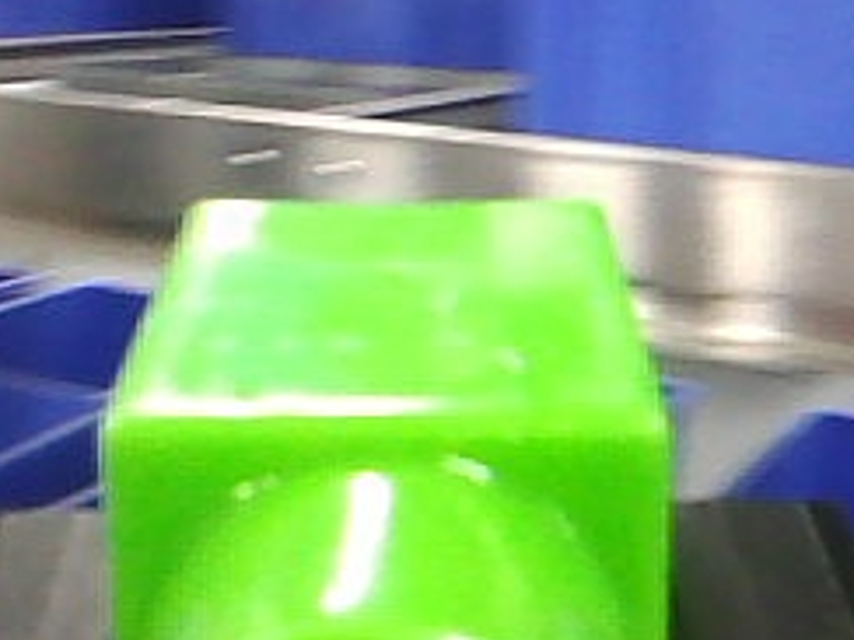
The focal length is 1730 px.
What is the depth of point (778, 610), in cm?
10.2
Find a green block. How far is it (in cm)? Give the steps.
Position in the image: (376, 379)
Edges: (115, 617), (668, 628)
Span in pixels = sqrt((668 - 115)**2 + (628 - 617)**2) = 553 px
True span ~ 2.9 cm
Depth = focal length * true span / span in pixels = 1730 * 2.9 / 553 = 9.1 cm
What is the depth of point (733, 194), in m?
0.942
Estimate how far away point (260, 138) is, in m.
1.043
